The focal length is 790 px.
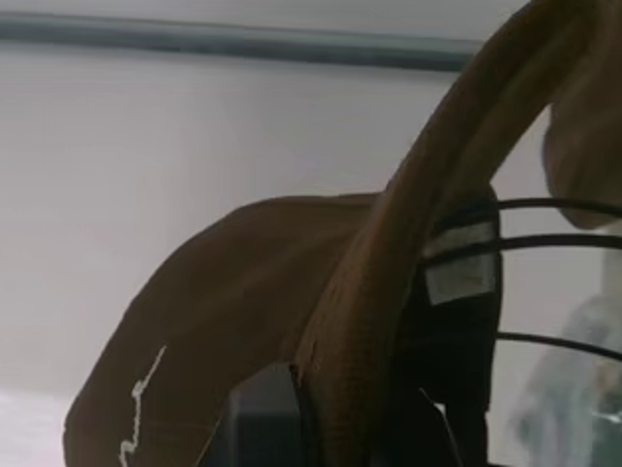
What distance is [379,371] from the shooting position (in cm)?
7.8

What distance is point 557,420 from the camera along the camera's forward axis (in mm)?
462

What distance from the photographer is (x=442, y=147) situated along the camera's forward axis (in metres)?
0.083

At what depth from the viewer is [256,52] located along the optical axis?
90.9 centimetres

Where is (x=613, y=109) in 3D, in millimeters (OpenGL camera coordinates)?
(196, 80, -540)

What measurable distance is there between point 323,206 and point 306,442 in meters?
0.101

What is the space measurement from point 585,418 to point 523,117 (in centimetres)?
37.5

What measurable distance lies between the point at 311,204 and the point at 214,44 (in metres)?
0.773

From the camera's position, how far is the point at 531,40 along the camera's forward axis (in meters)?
0.092

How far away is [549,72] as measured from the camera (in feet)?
0.307

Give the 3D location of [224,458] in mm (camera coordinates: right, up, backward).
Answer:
(-8, -20, -69)

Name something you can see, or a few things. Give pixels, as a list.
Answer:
- cap (244, 367)

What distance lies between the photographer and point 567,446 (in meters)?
0.438

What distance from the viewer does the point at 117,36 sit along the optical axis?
0.912 meters
